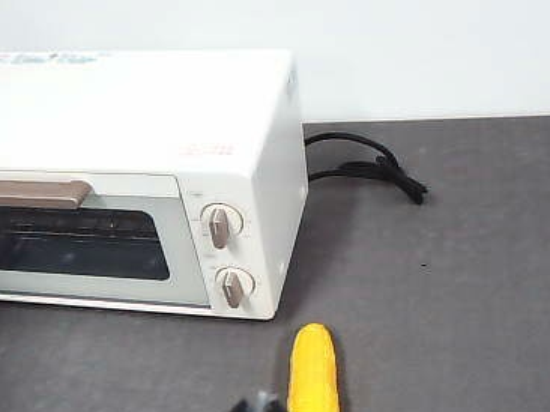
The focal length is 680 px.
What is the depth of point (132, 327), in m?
0.708
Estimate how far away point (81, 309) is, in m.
0.736
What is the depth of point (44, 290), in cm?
69.9
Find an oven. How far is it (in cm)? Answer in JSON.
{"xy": [102, 182], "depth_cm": 57.1}
